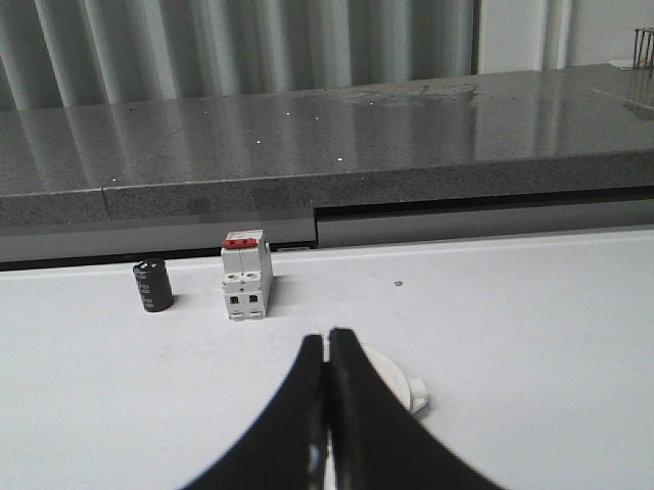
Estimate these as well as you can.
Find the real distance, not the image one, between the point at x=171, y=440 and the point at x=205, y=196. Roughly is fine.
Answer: Around 11 in.
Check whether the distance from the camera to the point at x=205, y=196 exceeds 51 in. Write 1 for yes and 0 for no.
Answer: 0
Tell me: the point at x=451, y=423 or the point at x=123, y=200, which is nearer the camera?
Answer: That would be the point at x=451, y=423.
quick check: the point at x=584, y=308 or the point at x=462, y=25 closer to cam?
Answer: The point at x=584, y=308 is closer.
